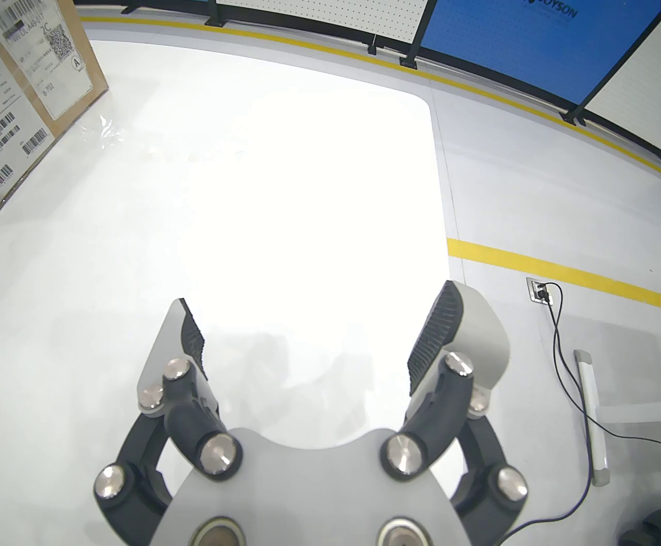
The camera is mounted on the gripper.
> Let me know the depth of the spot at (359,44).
approx. 180.6 centimetres
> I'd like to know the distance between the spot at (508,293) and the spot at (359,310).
approx. 113.5 centimetres
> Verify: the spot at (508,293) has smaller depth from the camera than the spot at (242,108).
no
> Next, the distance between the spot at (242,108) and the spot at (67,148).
approx. 19.7 centimetres
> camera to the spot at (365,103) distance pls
approx. 34.8 centimetres
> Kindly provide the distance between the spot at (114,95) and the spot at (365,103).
approx. 33.2 centimetres
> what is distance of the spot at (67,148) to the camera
approx. 24.9 centimetres
